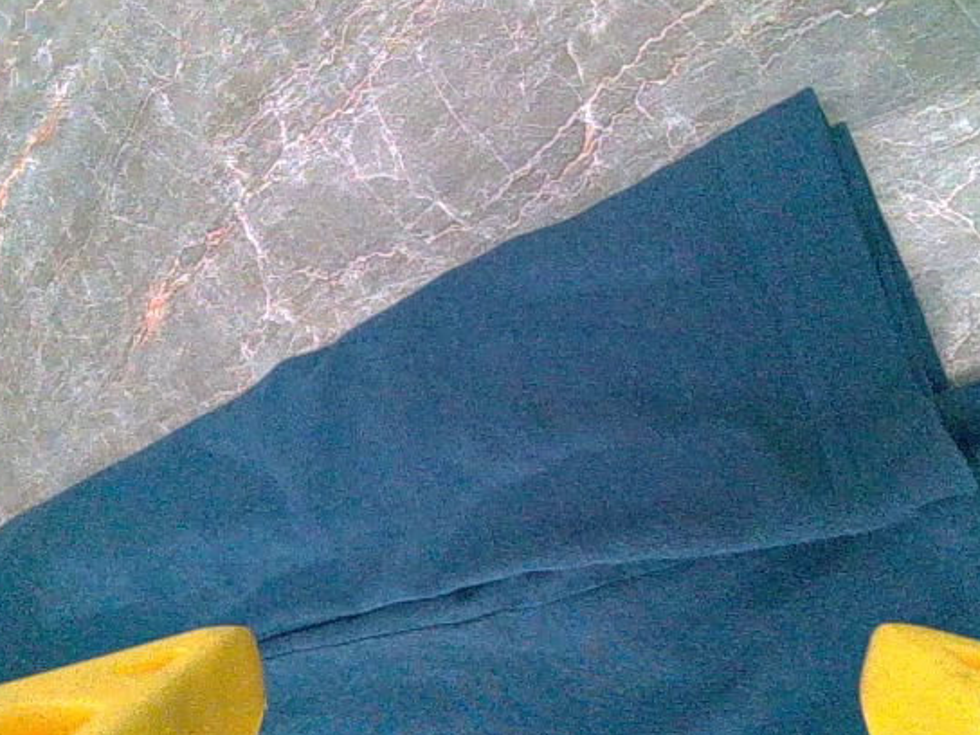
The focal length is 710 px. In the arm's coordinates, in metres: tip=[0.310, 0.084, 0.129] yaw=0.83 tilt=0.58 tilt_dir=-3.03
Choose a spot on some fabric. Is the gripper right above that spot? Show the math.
Fabric: pixel (564, 539)
Spot straight below the gripper: (724, 504)
Gap right in the picture ≈ -0.050 m
Gap up in the picture ≈ -0.018 m
Picture right, in the arm's axes = (cos(yaw), sin(yaw)) = (cos(0.83), sin(0.83)) = (0.675, 0.738)
Picture up, in the arm's axes = (-sin(yaw), cos(yaw)) = (-0.738, 0.675)
Move = gap right × picture right + gap up × picture up = -0.050 × (0.675, 0.738) + (-0.018) × (-0.738, 0.675) = (-0.020, -0.049) m
Goal = tip + move = (0.310, 0.084) + (-0.020, -0.049) = (0.290, 0.035) m
Length of the move = √((-0.020)² + (-0.049)²) = 0.053 m
Lined up (within 0.02 m)? 0.053 ≥ 0.02, so no
